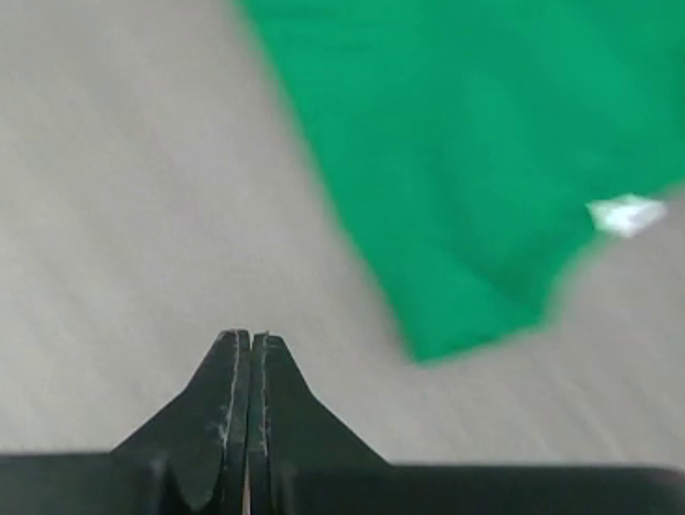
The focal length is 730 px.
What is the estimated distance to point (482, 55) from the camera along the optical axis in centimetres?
38.9

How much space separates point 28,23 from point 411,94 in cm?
19.8

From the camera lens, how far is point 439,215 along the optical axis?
1.230ft

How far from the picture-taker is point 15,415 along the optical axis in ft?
1.12

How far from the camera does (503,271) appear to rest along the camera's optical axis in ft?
1.26

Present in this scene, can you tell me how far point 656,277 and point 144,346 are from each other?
0.27 meters

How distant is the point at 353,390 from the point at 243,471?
30.1 cm

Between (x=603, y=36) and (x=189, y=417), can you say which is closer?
(x=189, y=417)

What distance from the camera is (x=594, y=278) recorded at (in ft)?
1.32

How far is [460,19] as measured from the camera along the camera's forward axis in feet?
1.27

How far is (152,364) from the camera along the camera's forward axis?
35.7 centimetres

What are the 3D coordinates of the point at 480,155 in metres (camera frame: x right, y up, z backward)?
(0.070, 0.052, -0.385)

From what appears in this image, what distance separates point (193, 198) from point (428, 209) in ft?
0.39

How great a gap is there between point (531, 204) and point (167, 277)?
0.19 meters

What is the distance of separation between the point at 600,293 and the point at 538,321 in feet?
0.13

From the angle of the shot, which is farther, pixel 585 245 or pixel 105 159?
pixel 585 245

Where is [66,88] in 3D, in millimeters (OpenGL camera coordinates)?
(-139, 85, -356)

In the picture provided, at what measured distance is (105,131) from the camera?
14.11 inches

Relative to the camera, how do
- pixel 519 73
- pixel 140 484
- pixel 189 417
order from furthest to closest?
pixel 519 73 > pixel 189 417 > pixel 140 484

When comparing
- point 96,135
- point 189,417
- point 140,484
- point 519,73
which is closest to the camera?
point 140,484

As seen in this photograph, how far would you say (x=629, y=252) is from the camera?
16.10 inches

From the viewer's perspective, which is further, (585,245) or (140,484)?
(585,245)

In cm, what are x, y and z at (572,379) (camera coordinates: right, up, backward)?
(12.0, -6.4, -39.9)
